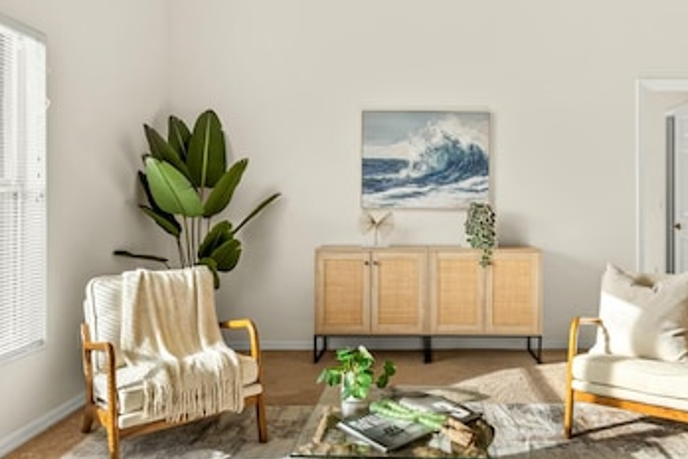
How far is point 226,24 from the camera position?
5.51 meters

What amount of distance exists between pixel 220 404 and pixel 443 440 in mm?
1391

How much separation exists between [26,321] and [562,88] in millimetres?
4152

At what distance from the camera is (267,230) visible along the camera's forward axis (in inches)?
219

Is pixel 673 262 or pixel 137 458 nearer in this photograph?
pixel 137 458

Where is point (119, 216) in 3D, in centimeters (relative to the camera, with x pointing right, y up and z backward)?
(-156, 11, -483)

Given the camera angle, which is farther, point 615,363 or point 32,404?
point 32,404

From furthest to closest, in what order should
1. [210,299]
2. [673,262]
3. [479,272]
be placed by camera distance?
1. [673,262]
2. [479,272]
3. [210,299]

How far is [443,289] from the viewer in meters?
4.97

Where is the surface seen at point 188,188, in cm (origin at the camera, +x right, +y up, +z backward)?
(-107, 30, -474)

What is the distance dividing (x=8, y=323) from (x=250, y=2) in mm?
3142

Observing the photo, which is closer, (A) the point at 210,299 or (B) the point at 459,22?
(A) the point at 210,299

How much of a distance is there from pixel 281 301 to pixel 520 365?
2.06m

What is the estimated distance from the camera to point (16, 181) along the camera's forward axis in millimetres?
3711

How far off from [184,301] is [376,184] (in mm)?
2166

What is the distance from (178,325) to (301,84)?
8.36ft

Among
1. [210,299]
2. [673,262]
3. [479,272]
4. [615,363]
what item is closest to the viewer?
[615,363]

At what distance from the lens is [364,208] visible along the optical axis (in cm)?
543

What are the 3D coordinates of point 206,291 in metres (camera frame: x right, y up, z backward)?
(-0.75, -0.34, -3.79)

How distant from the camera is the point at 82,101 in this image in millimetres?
4271

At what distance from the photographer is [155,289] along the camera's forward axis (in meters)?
3.66

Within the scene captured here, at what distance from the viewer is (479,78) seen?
17.2 feet

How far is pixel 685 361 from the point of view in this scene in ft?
10.2
